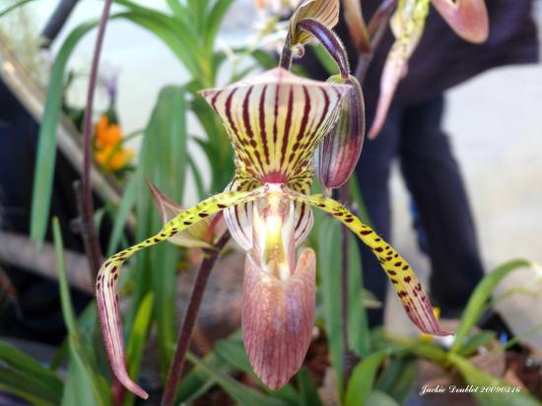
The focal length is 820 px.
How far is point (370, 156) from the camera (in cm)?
68.5
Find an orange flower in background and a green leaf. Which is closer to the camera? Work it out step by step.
Orange flower in background: at (110, 145), depth ≈ 73.4 cm
Green leaf: at (171, 183), depth ≈ 53.2 cm
Comparison: 53.2 < 73.4
Closer: green leaf
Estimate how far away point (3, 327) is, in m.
0.70
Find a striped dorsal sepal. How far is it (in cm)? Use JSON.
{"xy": [276, 121], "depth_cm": 34.8}
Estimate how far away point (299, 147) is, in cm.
35.9
